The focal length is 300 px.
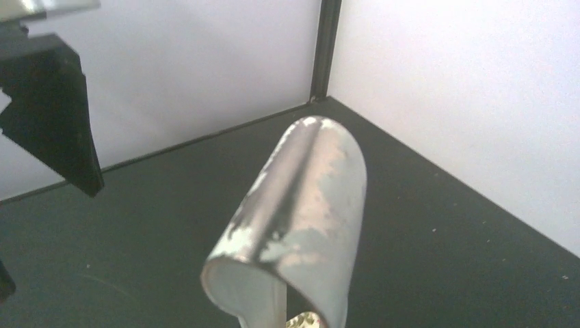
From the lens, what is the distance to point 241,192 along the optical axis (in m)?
0.438

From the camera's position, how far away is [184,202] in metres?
0.416

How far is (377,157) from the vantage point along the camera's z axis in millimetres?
523

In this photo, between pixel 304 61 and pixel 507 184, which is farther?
pixel 304 61

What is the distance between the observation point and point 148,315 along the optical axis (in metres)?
0.300

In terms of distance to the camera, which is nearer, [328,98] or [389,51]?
[389,51]

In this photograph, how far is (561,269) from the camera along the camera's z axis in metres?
0.369

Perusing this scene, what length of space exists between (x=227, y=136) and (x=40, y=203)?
0.289 metres

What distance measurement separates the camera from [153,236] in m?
0.372

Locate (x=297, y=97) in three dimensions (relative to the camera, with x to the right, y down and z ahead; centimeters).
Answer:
(2.5, -16.0, 70.4)

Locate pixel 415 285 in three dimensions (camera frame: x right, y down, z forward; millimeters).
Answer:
(150, 140, 342)

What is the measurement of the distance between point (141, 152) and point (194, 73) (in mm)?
176

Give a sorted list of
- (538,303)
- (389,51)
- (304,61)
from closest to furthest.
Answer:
(538,303) < (389,51) < (304,61)

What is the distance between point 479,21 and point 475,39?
0.91 inches

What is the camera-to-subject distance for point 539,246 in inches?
15.50

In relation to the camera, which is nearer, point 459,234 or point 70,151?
point 70,151

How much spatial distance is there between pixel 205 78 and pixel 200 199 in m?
0.243

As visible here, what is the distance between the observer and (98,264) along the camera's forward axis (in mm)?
339

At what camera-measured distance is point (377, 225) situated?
1.331ft

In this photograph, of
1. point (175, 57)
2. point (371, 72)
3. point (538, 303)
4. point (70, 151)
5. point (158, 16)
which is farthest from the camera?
point (371, 72)

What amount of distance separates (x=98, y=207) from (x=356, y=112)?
51.8 centimetres

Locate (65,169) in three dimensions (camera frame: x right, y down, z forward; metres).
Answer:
(-0.144, 0.003, 0.191)

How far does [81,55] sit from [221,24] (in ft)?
0.717
